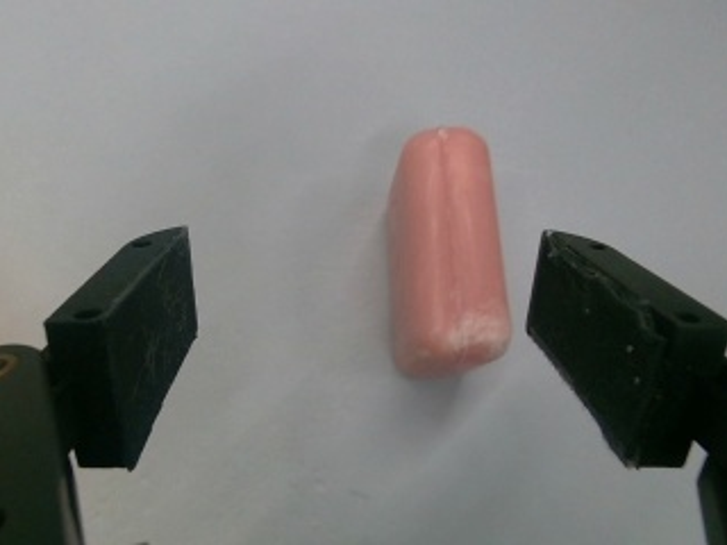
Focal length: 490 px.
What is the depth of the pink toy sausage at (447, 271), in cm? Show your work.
Physical size ≈ 7.8 cm
Edges: (439, 128), (454, 372)
Size in pixels = √((454 − 439)² + (372 − 128)²) = 244 px
Depth = focal length × physical size / size in pixels = 490 × 7.8 / 244 = 15.7 cm
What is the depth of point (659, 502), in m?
0.174
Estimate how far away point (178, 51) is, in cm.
23.6
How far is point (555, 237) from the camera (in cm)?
9.9
